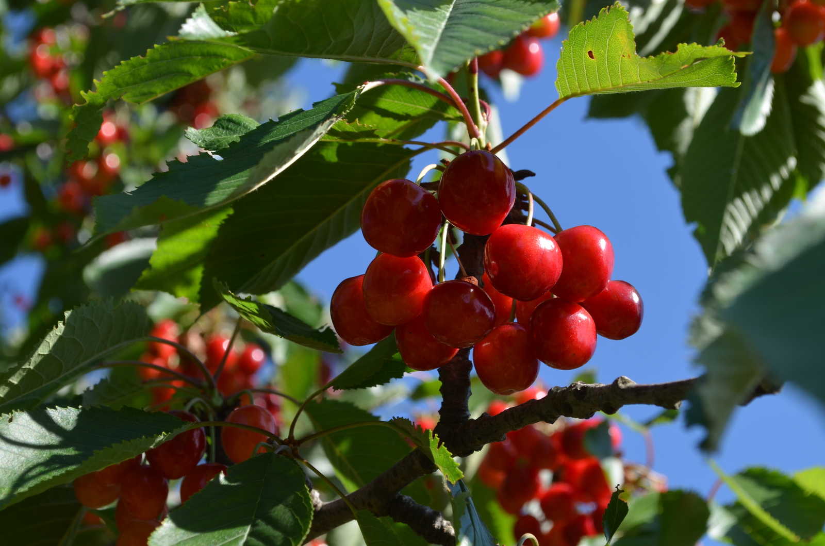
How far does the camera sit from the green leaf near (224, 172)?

24.2 cm

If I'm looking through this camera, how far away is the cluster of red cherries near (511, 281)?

25.3 cm

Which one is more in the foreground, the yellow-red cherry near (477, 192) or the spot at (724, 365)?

the spot at (724, 365)

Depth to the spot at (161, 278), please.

32.0 cm

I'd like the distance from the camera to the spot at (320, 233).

32.7 cm

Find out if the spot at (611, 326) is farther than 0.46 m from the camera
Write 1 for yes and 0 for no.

0

